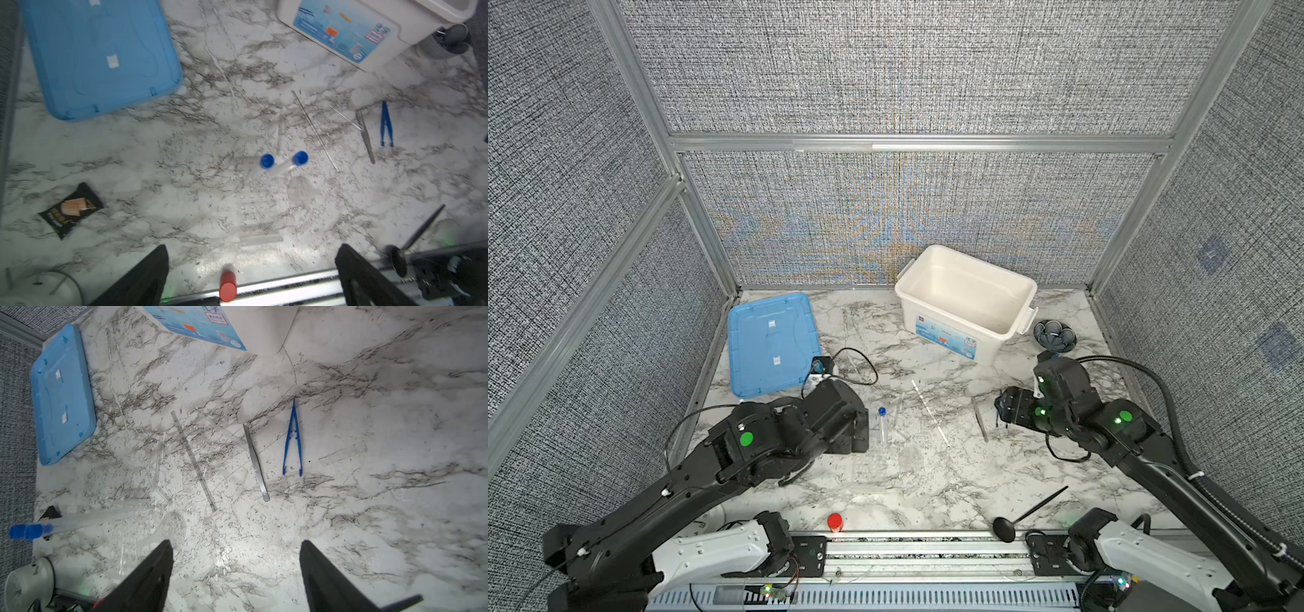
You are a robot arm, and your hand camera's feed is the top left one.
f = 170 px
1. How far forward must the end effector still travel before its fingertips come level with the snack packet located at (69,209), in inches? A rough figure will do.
Close to 6 inches.
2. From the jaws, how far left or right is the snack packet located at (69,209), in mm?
From here, 292 millimetres to the left.
